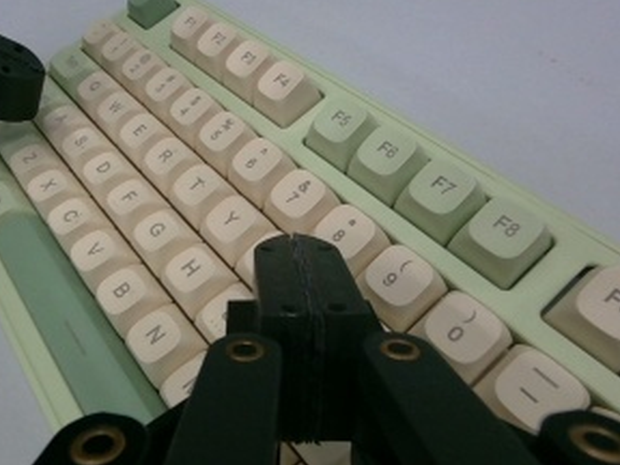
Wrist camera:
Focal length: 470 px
What depth does the camera see the spot at column 175, row 392 at?
[A] 11.2 cm [B] 6.0 cm
A

How far away does the spot at column 519, row 371 sit from the point where this was shot?
[A] 22.7 cm [B] 10.6 cm
B

Now determine: the spot at column 332, row 171 or the spot at column 296, row 259, which is farther from the camera?
[A] the spot at column 332, row 171 [B] the spot at column 296, row 259
A

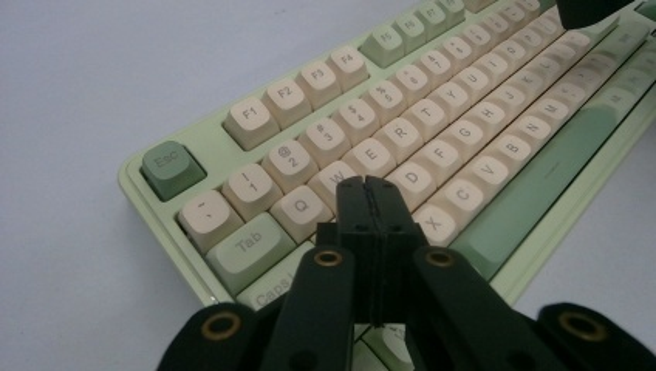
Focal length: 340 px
What depth does the camera see the spot at column 169, row 240 at?
[A] 59.5 cm [B] 35.0 cm [C] 12.1 cm [D] 20.6 cm
C

How far away does the spot at column 51, row 271 sit from the point where this was shot?
[A] 26.0 cm [B] 14.0 cm
B

Now determine: the spot at column 226, row 211 or the spot at column 41, row 27, which is farther from the camera?
[A] the spot at column 41, row 27 [B] the spot at column 226, row 211
A

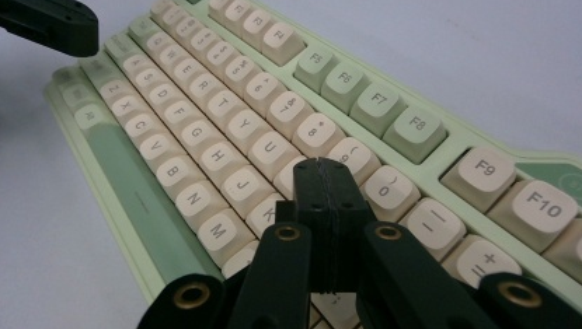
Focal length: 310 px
What depth does the camera see the spot at column 369, row 86 at?
[A] 18.1 cm [B] 12.9 cm
B

How far away does the spot at column 65, row 199 sit from the point where this was shot?
[A] 35.4 cm [B] 17.5 cm
B

Now determine: the spot at column 222, row 144 or the spot at column 126, row 23, which is farther from the camera?
[A] the spot at column 126, row 23 [B] the spot at column 222, row 144
A

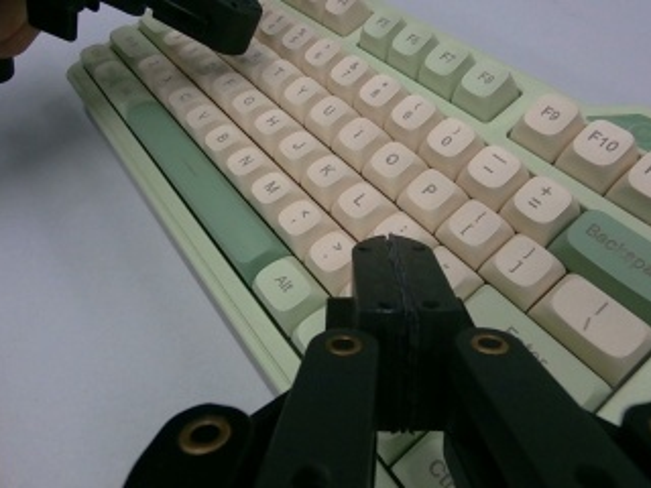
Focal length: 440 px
What depth does the camera see the spot at column 420, row 27 at?
[A] 29.5 cm [B] 6.5 cm [C] 10.7 cm [D] 17.8 cm
D

How far away does the spot at column 340, row 316 sit from the point where this was shot?
[A] 3.8 cm [B] 8.2 cm
B

Now determine: the spot at column 102, row 444 or the spot at column 566, row 212, which is farther from the camera?
[A] the spot at column 566, row 212 [B] the spot at column 102, row 444
B

